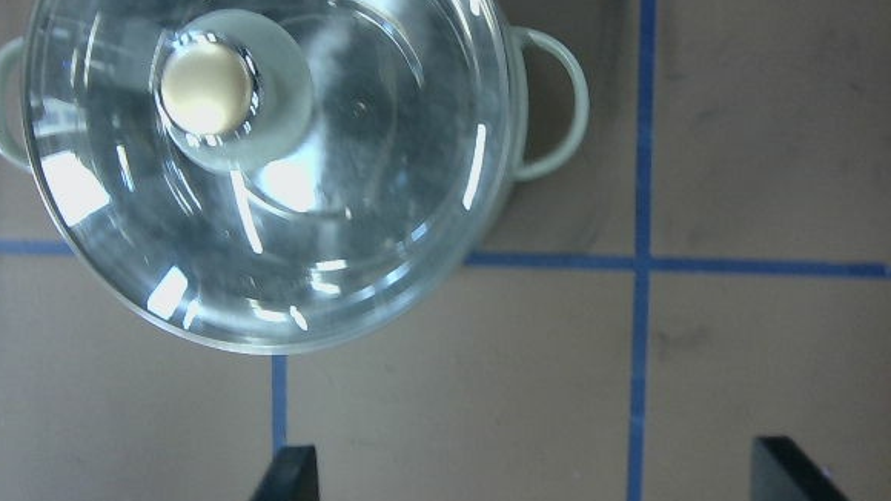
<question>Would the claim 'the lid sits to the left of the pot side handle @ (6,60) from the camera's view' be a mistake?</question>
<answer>yes</answer>
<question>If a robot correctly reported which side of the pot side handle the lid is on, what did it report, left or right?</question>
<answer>right</answer>
